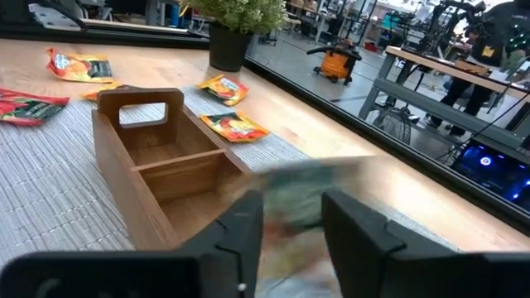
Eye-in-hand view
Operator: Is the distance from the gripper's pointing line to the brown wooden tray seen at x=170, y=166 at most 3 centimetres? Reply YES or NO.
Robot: NO
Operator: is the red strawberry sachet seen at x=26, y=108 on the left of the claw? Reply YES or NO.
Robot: YES
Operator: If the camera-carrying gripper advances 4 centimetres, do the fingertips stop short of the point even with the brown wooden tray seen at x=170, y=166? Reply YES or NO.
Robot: YES
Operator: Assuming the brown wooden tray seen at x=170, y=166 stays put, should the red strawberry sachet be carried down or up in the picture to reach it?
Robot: down
